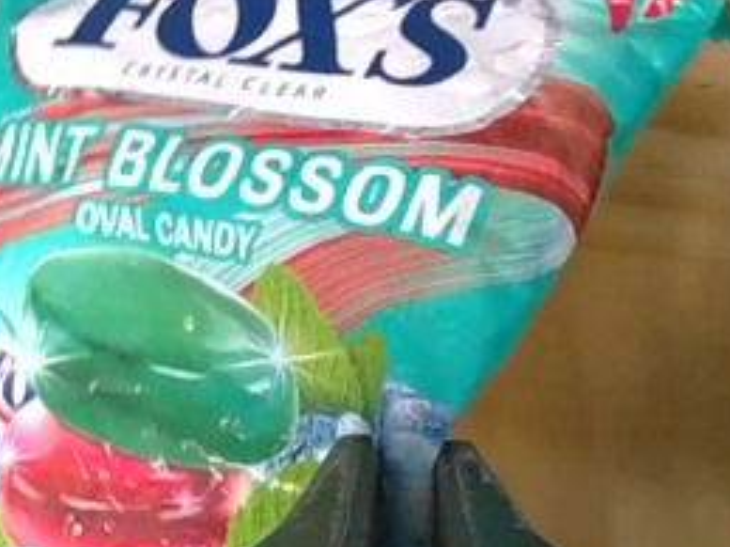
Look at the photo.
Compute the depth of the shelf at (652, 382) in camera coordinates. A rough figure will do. 18 cm
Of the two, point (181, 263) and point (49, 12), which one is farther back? point (49, 12)
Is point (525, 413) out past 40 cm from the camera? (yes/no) no
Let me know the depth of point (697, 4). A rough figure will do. 17 cm
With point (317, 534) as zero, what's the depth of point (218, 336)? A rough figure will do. 5 cm
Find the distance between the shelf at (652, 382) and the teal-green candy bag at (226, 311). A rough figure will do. 7 cm
